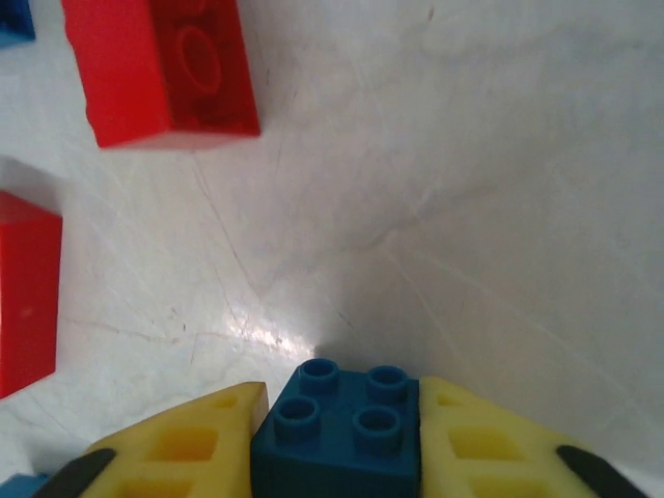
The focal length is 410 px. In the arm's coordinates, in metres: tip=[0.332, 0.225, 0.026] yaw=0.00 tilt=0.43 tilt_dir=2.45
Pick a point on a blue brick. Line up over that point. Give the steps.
Blue brick: at (337, 436)
Where the gripper would land: (333, 404)
Offset right in the picture: about 0.007 m
Offset up in the picture: about 0.004 m
Picture right, in the arm's axes = (cos(yaw), sin(yaw)) = (cos(0.00), sin(0.00)) = (1.000, 0.000)
Picture up, in the arm's axes = (-sin(yaw), cos(yaw)) = (0.000, 1.000)
Move = offset right * picture right + offset up * picture up = 0.007 * (1.000, 0.000) + 0.004 * (0.000, 1.000) = (0.007, 0.004) m
Target = tip + move = (0.332, 0.225) + (0.007, 0.004) = (0.339, 0.229) m
Length of the move = sqrt(0.007^2 + 0.004^2) = 0.008 m
Lined up already (within 0.02 m)? 0.008 < 0.02, so yes
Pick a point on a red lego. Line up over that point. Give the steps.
Red lego: at (164, 70)
Where the gripper would land: (333, 404)
Offset right in the picture: about -0.024 m
Offset up in the picture: about 0.070 m
Picture right, in the arm's axes = (cos(yaw), sin(yaw)) = (cos(0.00), sin(0.00)) = (1.000, 0.000)
Picture up, in the arm's axes = (-sin(yaw), cos(yaw)) = (0.000, 1.000)
Move = offset right * picture right + offset up * picture up = -0.024 * (1.000, 0.000) + 0.070 * (0.000, 1.000) = (-0.024, 0.070) m
Target = tip + move = (0.332, 0.225) + (-0.024, 0.070) = (0.308, 0.295) m
Length of the move = sqrt((-0.024)^2 + 0.070^2) = 0.074 m
Lined up already (within 0.02 m)? 0.074 >= 0.02, so no
